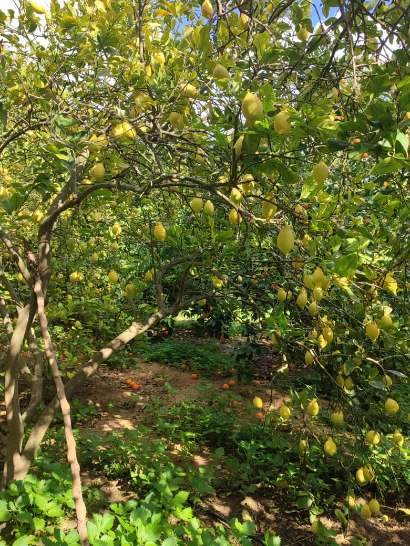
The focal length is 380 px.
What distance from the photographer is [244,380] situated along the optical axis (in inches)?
196

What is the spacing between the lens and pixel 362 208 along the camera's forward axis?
216 cm

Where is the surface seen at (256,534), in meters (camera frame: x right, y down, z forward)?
(0.33, 1.68, 2.44)

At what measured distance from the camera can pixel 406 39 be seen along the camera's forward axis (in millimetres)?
1475

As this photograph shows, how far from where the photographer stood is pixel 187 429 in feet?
11.6

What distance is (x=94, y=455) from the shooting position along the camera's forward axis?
284cm

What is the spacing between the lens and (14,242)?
9.80 ft

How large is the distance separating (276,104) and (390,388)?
69.7 inches

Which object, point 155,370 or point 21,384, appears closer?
point 21,384

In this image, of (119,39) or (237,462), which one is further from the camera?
(237,462)

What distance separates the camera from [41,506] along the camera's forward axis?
179cm

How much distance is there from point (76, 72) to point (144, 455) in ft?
8.08

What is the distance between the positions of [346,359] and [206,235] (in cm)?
119

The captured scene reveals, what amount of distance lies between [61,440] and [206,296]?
1.58 meters

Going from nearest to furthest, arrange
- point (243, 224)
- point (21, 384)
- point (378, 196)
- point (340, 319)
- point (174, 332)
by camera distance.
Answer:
point (378, 196) → point (243, 224) → point (340, 319) → point (21, 384) → point (174, 332)

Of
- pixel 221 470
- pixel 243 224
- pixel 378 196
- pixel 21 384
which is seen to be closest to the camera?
pixel 378 196

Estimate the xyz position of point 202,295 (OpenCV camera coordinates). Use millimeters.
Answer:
(-18, 160, 2671)

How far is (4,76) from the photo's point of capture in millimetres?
1580

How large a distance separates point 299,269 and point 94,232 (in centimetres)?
197

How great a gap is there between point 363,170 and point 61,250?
8.87 feet

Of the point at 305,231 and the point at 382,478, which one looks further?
the point at 382,478

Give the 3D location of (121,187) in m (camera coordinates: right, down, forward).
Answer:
(-0.39, -0.40, 1.79)

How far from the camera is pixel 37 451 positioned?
2.29 m
